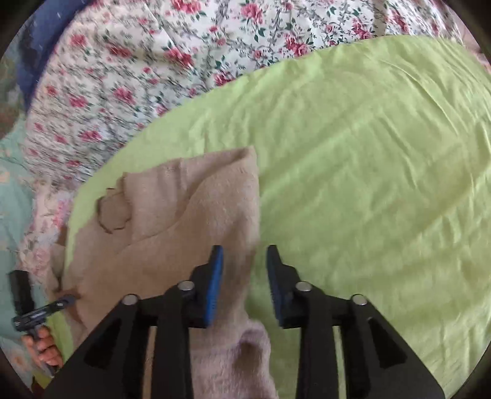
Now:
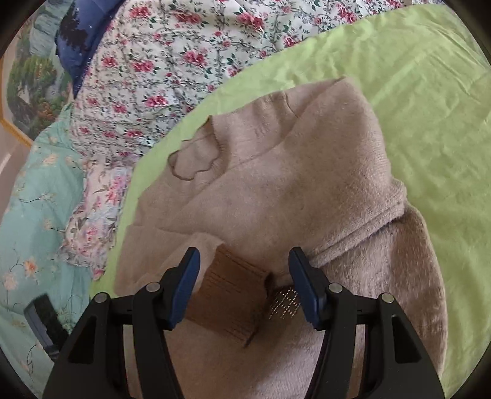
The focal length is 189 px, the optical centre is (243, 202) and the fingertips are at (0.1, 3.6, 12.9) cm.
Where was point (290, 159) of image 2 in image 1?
[176, 247]
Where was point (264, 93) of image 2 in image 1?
[172, 154]
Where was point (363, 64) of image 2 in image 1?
[278, 131]
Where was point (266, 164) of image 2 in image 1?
[159, 247]
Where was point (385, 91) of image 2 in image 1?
[293, 174]
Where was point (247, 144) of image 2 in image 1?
[148, 217]
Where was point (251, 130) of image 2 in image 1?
[153, 201]
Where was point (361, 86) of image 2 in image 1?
[266, 163]
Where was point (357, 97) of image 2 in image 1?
[246, 185]
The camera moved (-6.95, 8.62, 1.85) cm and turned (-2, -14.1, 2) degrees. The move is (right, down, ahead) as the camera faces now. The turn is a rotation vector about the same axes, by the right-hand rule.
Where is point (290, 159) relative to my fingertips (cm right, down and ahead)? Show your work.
Match in image 1: (176, 247)
Lens distortion: small
With the camera's turn undone = (176, 247) rotated by (2, 14.1, -2) degrees = (227, 239)
Shift in y = 239 - 159 = 80 px
Pixels from centre = 239 - 202 = 37 px
Depth = (focal length * move down - pixels from centre * move ahead) / shift = (189 * 8.62 - 37 * 1.85) / 80 = (1629.18 - 68.45) / 80 = 1560.73 / 80 = 19.5 cm
Right of the camera ~ 5.0 cm
Down from the camera ~ -4.6 cm
From the fingertips = (right, down, depth) - fingertips = (5.0, -4.6, 19.5) - (0.1, 3.6, 12.9) = (4.9, -8.2, 6.6) cm
If I closed now, would that point be between the fingertips? no
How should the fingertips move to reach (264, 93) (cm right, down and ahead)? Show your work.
Match in image 1: (172, 154)
Lens distortion: too large to triangulate
Estimated depth ~ 25.8 cm
Right of the camera ~ 3.4 cm
Down from the camera ~ -17.0 cm
From the fingertips = (right, down, depth) - fingertips = (3.4, -17.0, 25.8) - (0.1, 3.6, 12.9) = (3.3, -20.6, 12.9) cm
If I closed now, would that point be between the fingertips? no
